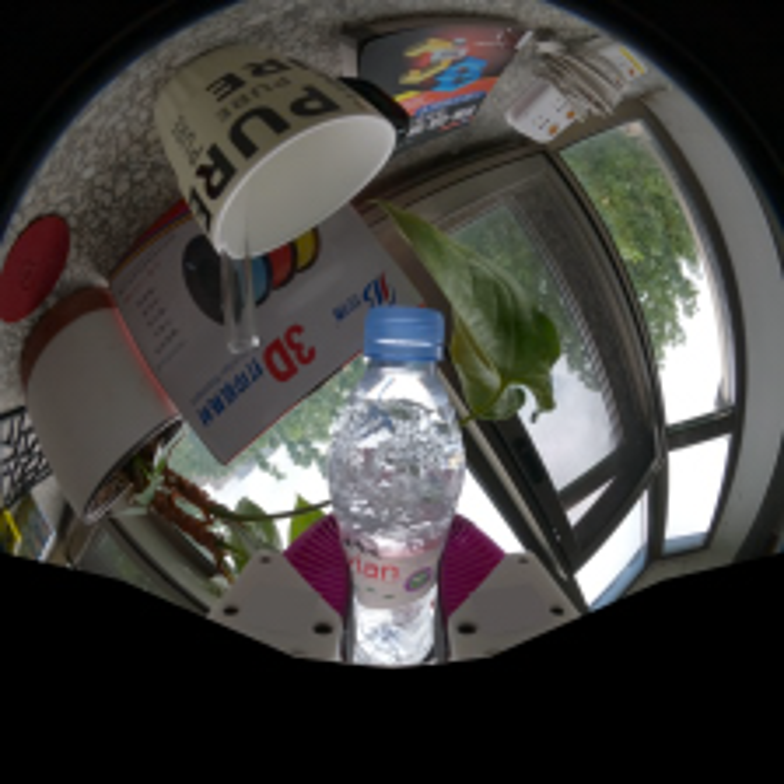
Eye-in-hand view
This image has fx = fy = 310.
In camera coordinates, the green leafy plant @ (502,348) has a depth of 21 cm.
